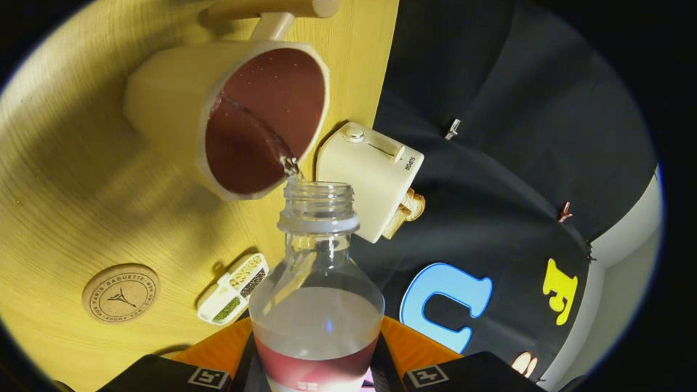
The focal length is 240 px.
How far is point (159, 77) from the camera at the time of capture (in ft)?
0.195

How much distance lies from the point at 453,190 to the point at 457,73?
55.6 cm

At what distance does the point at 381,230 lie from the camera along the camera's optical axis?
423mm

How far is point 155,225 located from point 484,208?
0.961 metres

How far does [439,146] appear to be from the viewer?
95.4cm

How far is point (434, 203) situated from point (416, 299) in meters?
0.378

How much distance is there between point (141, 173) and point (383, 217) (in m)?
0.345

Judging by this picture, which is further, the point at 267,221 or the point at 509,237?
the point at 509,237

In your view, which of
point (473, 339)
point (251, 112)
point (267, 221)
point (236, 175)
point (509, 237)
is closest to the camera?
point (236, 175)

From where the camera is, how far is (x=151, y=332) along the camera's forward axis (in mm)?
170

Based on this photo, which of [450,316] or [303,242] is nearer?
[303,242]

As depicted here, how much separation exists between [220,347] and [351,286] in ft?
0.243

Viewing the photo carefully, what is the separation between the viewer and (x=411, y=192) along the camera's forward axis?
43.7 centimetres

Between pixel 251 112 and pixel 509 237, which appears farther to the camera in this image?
pixel 509 237

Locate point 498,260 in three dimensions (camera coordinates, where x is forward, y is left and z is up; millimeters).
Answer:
(692, -538, -242)

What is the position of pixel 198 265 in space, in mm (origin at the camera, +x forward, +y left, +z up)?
(235, 180, -95)

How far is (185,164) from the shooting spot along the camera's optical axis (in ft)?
0.236

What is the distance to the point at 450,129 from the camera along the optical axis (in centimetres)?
93.1

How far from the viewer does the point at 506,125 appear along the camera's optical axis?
0.803 metres

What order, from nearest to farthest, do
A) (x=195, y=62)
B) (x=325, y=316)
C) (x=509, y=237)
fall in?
(x=195, y=62), (x=325, y=316), (x=509, y=237)

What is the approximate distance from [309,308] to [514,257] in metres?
0.919

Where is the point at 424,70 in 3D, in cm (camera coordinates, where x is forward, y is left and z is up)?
(83.4, -33.5, 60.7)

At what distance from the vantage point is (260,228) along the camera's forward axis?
34.3 cm
